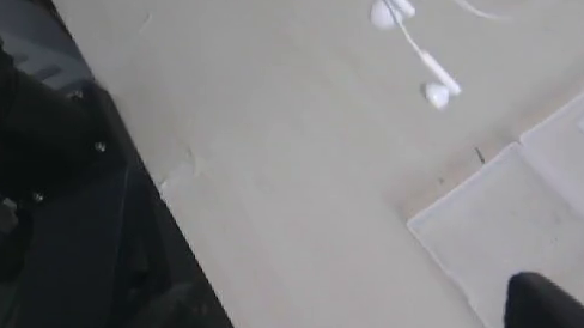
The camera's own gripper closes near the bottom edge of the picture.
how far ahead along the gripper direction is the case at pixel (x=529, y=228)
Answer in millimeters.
About 244mm along the axis.

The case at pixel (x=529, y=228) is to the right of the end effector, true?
yes

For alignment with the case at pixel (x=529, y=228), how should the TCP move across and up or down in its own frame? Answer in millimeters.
You'd move 121mm right and 104mm down.

